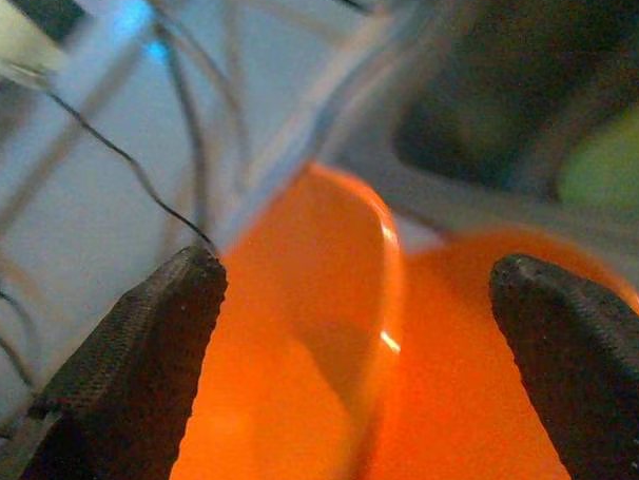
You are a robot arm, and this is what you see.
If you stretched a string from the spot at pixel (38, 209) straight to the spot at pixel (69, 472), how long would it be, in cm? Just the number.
42.5

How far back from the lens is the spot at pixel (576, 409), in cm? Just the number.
7.1

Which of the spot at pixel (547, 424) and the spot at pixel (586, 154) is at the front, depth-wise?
spot at pixel (547, 424)

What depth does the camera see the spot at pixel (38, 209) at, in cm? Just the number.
40.4

